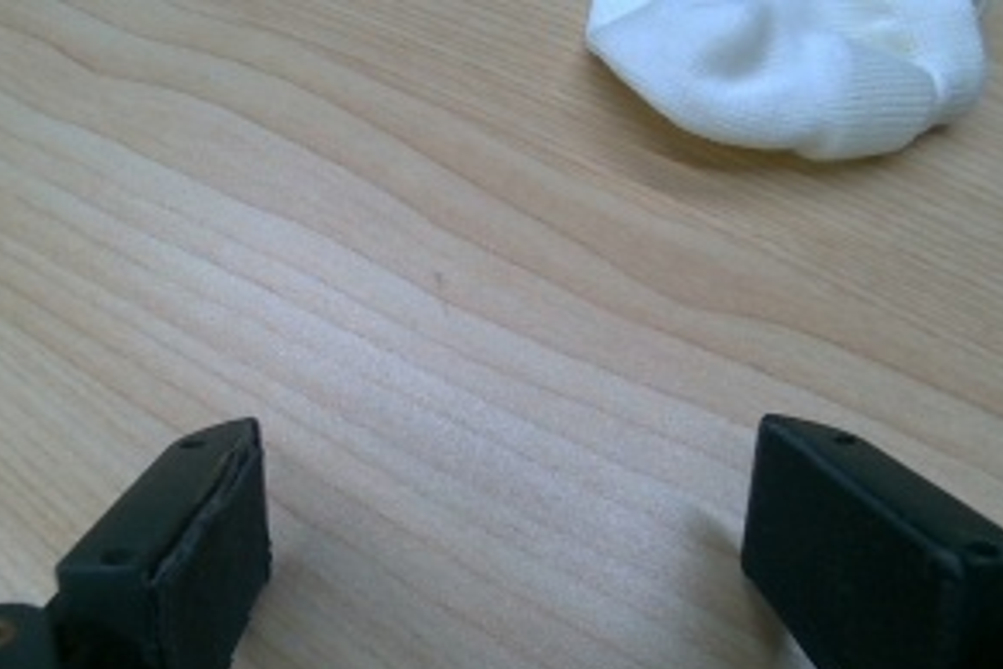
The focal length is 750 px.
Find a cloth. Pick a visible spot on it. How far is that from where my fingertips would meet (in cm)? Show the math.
Where the fingertips would meet: pixel (502, 457), depth ≈ 11.2 cm
Cloth: pixel (822, 77), depth ≈ 13.5 cm
Ahead = object depth - fingertip depth = 13.5 - 11.2 = 2.3 cm
Right of the fingertips ≈ 6.0 cm
Down from the fingertips ≈ -6.7 cm
Straight-line distance = √(ahead² + right² + down²) = √(2.3² + 6.0² + (-6.7)²) = 9.3 cm
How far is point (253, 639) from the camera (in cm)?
10.2
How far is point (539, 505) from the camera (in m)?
0.111
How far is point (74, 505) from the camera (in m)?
0.112
